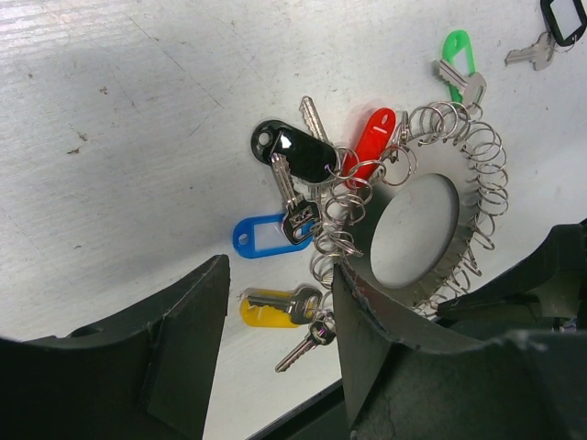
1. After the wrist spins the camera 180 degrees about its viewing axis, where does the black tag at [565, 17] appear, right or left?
left
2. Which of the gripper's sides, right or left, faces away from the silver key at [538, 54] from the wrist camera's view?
left
